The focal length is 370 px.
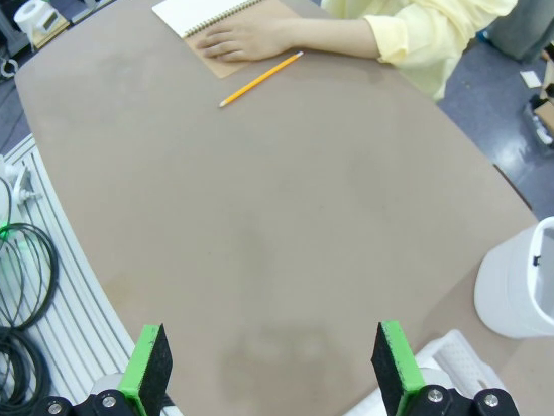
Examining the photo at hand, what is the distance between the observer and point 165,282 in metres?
0.473

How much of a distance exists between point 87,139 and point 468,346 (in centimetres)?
64.3

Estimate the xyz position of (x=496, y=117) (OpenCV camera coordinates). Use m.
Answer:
(1.138, -0.484, 1.630)

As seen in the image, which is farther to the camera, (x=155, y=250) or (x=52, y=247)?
(x=52, y=247)

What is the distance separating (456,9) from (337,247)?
46.8 centimetres

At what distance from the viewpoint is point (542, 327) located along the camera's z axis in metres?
0.329

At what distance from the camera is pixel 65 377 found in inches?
21.72

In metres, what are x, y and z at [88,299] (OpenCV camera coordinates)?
(-0.349, 0.164, 0.601)

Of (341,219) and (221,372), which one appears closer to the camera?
(221,372)

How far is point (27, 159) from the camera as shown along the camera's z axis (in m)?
0.714

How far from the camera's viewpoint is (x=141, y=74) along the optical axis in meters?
0.605

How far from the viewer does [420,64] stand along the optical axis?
0.583 metres

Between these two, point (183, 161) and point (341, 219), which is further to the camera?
point (183, 161)

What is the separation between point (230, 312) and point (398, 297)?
222 mm

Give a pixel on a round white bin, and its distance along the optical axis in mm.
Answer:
(542, 282), 433 mm

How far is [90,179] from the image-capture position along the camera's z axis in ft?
1.746

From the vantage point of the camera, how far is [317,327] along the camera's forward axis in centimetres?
44.9

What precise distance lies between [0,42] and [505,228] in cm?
270.9
